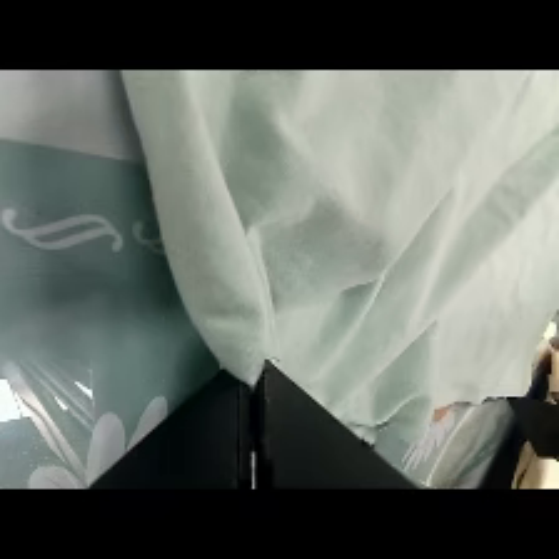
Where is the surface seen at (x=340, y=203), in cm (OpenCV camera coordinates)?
(2.7, -2.9, 20.4)

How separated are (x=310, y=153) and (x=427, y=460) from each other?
0.363m

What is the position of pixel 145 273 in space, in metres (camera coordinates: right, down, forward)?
(-0.032, -0.004, 0.167)

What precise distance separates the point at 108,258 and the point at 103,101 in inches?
1.57

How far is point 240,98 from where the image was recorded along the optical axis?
16.9 cm

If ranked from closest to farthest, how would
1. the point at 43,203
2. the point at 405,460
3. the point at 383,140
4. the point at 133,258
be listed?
the point at 43,203, the point at 133,258, the point at 383,140, the point at 405,460

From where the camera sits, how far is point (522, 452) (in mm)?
765

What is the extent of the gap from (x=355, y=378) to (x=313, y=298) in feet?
0.253

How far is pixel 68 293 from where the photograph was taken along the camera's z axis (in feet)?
0.494

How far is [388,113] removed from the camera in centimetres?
21.6

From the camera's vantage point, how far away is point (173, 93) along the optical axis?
139 millimetres

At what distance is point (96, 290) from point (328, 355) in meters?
0.128

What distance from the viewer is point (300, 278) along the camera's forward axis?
215mm

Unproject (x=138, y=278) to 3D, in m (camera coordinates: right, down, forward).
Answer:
(-0.034, -0.003, 0.166)

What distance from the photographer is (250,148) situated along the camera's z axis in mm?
177

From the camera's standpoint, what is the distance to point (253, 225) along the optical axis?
7.30 inches

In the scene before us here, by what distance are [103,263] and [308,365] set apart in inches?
4.74

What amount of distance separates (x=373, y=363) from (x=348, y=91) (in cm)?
14.3

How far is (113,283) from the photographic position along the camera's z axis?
0.524 ft

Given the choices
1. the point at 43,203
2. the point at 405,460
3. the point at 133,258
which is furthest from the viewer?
the point at 405,460

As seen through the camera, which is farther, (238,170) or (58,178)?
(238,170)

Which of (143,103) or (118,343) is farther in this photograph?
(118,343)

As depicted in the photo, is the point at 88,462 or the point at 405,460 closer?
the point at 88,462
